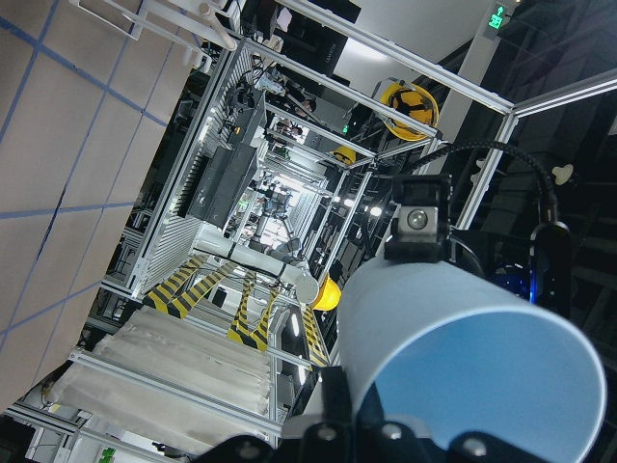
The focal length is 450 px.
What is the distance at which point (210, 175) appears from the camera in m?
2.043

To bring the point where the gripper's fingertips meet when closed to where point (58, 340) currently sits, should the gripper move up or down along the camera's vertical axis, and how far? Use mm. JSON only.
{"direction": "down", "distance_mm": 216}

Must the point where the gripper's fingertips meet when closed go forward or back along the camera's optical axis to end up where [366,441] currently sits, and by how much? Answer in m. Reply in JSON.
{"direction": "back", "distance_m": 0.049}

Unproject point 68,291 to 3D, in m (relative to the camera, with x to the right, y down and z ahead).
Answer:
(-0.580, 0.140, 1.070)

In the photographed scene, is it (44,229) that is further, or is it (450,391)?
(44,229)

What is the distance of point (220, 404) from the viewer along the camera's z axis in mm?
1628

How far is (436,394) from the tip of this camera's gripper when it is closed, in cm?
5.3

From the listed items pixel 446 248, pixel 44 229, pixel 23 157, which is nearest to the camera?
pixel 446 248

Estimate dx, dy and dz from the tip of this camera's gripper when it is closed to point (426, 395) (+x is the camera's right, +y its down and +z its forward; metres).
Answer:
(0.038, 0.013, 0.035)

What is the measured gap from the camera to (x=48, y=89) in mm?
628

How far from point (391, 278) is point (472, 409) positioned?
62 millimetres

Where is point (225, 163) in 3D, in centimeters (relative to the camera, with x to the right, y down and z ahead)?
(-39.3, -31.9, 204.5)

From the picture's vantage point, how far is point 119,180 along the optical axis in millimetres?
1076

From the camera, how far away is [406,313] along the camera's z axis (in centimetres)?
14.1

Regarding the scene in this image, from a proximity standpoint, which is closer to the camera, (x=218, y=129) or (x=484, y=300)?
(x=484, y=300)

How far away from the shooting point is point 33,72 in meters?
0.579

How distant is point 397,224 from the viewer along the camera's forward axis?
0.212 meters

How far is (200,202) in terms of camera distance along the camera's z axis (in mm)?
2059

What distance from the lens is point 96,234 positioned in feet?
3.573

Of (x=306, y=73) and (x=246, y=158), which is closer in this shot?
(x=306, y=73)

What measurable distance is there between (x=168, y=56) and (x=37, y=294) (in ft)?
1.946

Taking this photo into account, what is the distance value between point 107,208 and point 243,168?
3.292ft

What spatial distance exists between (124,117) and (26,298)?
1.341 feet

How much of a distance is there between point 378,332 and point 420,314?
15 mm

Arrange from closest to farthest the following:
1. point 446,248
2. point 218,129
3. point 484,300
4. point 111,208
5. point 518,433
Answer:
point 484,300
point 518,433
point 446,248
point 111,208
point 218,129

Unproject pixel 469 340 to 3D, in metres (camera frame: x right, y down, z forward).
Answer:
(0.064, 0.044, 0.182)

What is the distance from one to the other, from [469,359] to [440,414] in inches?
1.11
